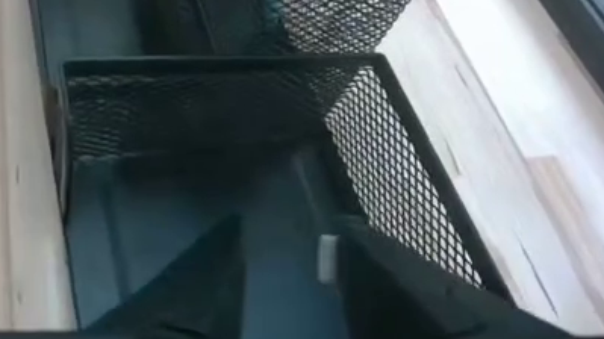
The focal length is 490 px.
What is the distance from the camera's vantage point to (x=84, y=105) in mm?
137

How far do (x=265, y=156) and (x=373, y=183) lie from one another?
42 millimetres

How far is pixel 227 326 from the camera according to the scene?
7.4cm

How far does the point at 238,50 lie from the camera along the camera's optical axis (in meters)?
0.16

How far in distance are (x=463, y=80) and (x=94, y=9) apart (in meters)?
0.19

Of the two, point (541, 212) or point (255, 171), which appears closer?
point (255, 171)

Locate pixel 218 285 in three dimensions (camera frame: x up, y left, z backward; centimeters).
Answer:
(-1.7, 1.2, -7.1)

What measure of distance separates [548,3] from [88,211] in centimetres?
32.3

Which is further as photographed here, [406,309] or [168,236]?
[168,236]

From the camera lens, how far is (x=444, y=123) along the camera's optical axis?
0.24 m

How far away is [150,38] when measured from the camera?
19.4 cm

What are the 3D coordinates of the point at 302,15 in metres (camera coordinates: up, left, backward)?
(0.045, 0.000, -0.143)

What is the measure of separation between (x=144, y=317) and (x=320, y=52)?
11.9 cm

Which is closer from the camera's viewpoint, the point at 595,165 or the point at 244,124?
the point at 244,124

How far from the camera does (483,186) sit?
9.20 inches

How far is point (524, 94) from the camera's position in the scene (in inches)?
11.13

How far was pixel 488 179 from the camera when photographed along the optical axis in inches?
9.33
